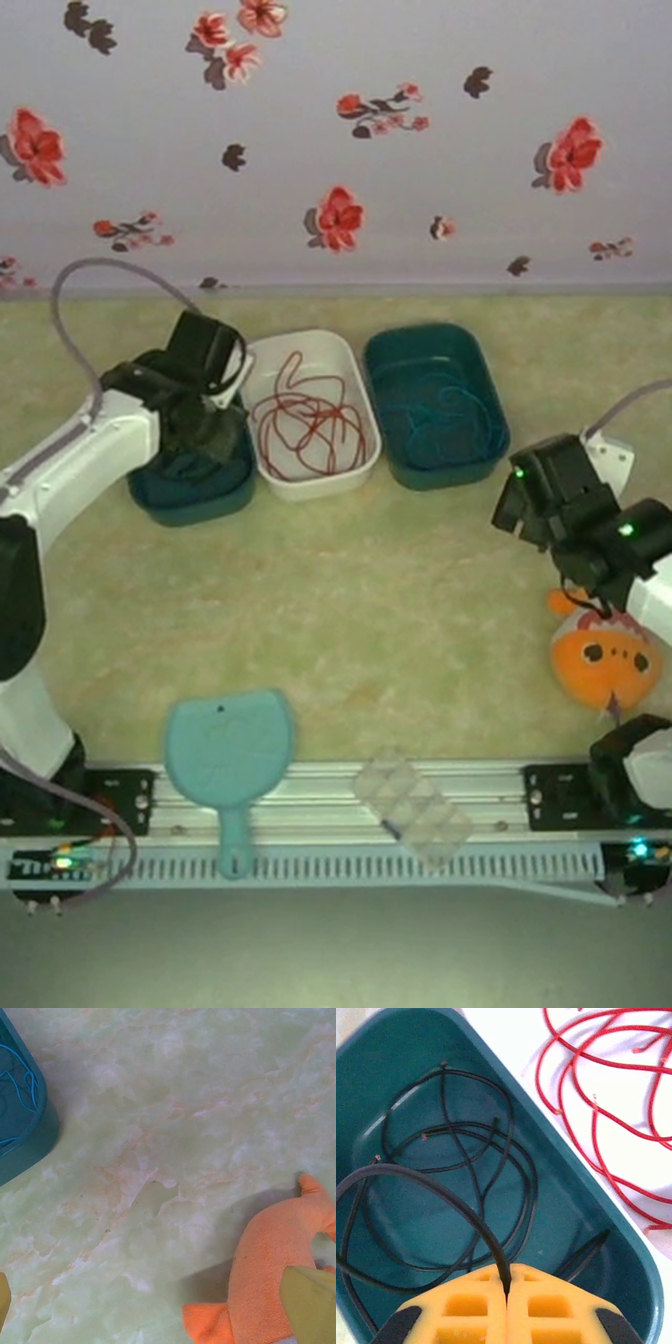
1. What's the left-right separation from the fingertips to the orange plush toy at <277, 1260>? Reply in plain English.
Maybe 90 millimeters to the right.
